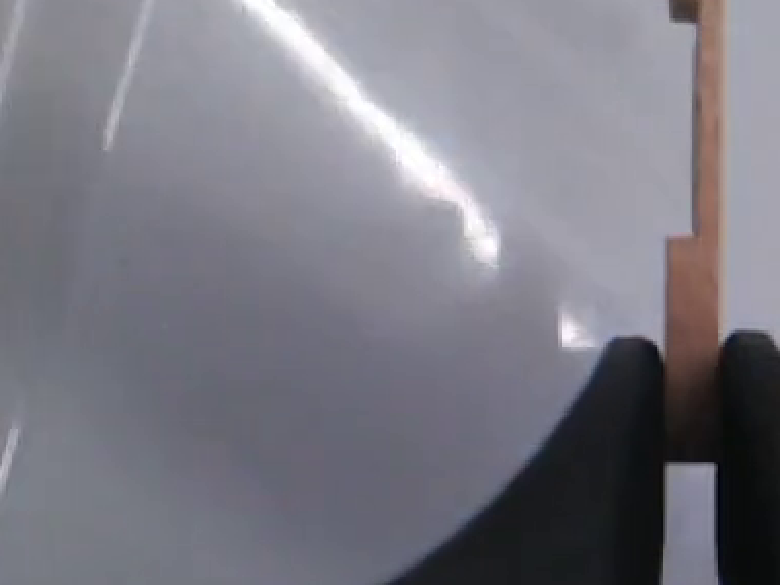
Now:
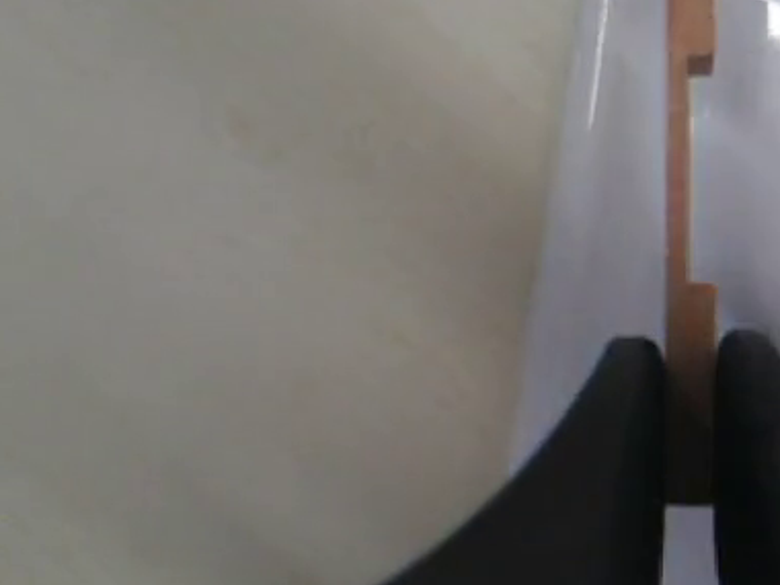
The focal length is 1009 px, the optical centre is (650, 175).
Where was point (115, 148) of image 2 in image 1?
out of view
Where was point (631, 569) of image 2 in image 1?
on the gripper
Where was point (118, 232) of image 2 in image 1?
out of view
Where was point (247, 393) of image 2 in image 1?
out of view
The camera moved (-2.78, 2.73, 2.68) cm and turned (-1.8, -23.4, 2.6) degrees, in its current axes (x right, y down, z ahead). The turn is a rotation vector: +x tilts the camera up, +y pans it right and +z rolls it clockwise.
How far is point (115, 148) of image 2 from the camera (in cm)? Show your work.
In image 1: out of view, so can't triangulate
Depth by eye ≈ 18.3 cm
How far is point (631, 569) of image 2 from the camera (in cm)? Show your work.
In image 1: it moves with the camera, so can't triangulate
Depth by eye ≈ 6.8 cm
